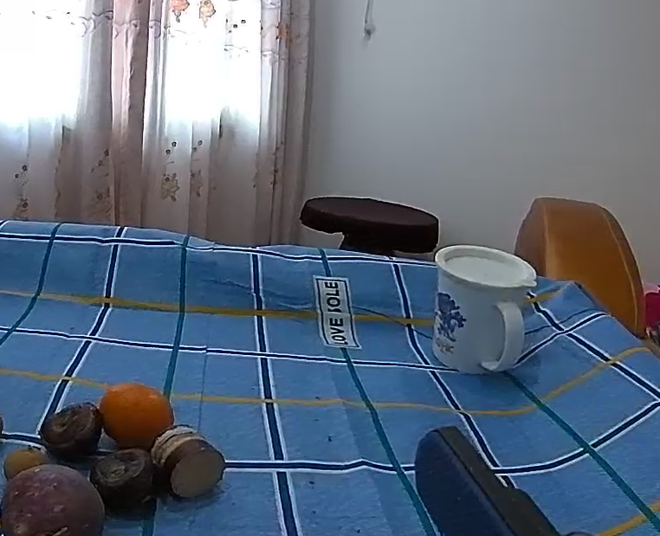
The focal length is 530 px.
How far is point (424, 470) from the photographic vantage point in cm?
11.1

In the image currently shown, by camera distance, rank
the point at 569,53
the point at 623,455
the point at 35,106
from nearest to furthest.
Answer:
the point at 623,455
the point at 35,106
the point at 569,53

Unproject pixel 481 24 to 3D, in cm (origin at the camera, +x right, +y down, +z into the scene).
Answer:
(79.2, -115.0, 232.8)

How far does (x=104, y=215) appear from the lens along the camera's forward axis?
152.5 centimetres

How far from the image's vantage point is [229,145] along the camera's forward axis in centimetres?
220.9

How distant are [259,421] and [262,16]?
7.274ft

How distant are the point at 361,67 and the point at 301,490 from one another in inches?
101.71

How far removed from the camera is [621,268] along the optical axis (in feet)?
4.118

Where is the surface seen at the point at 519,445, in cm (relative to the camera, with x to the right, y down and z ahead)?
(14.9, 12.9, 37.0)

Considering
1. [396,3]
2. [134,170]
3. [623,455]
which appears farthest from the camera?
[396,3]

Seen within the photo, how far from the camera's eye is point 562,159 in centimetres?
232.5

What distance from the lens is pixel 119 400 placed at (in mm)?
295

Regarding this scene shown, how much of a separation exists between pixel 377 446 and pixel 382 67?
98.36 inches

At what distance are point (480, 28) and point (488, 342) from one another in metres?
2.309

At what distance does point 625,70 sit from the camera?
210.6 centimetres

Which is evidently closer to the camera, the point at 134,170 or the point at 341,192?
the point at 134,170

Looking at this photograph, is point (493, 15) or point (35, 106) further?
point (493, 15)

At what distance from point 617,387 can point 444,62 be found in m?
2.354

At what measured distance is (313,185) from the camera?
9.161ft

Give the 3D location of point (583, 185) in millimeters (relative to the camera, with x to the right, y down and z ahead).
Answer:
(1224, -377, 2303)

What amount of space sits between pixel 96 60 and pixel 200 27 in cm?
59.8

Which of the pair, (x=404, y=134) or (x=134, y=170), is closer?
(x=134, y=170)

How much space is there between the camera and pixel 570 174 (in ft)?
7.610
